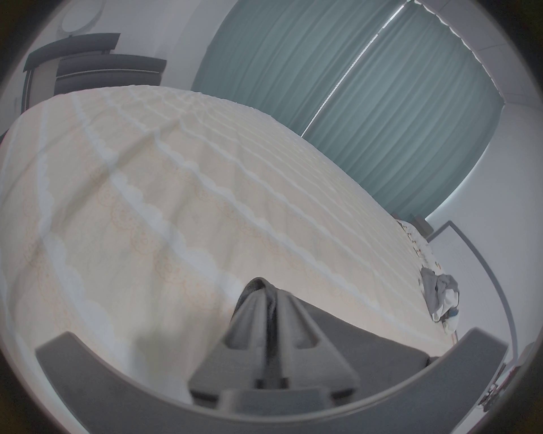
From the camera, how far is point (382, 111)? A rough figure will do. Around 97 cm
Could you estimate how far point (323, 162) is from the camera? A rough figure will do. Around 72 cm
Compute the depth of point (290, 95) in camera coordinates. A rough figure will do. Around 120 cm
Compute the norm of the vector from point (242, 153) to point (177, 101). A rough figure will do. Around 29 cm
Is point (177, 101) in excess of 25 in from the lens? No
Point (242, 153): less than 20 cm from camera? No
